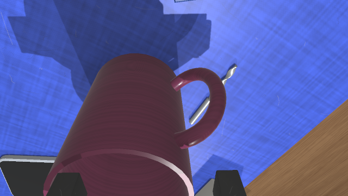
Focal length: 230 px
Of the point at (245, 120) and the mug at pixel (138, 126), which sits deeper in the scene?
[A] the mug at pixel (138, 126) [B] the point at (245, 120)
[B]
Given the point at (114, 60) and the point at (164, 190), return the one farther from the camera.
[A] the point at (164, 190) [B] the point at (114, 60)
[B]
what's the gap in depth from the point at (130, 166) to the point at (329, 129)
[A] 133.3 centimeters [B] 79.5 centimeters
[A]
